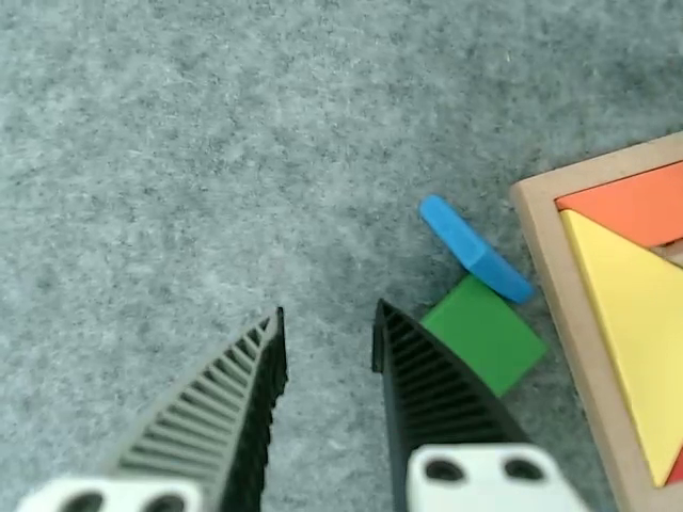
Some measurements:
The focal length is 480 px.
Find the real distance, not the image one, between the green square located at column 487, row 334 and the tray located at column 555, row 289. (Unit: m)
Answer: 0.029
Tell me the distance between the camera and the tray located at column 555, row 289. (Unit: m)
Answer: 0.163
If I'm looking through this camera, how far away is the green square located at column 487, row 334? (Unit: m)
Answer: 0.159
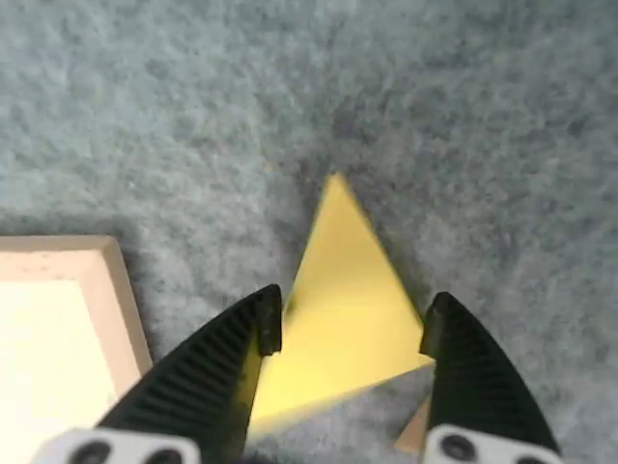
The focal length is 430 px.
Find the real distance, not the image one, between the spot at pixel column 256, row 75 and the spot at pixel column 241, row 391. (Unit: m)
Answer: 0.071
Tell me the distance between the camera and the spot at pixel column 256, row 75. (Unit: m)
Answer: 0.103
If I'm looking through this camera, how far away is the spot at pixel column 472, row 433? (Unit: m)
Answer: 0.075
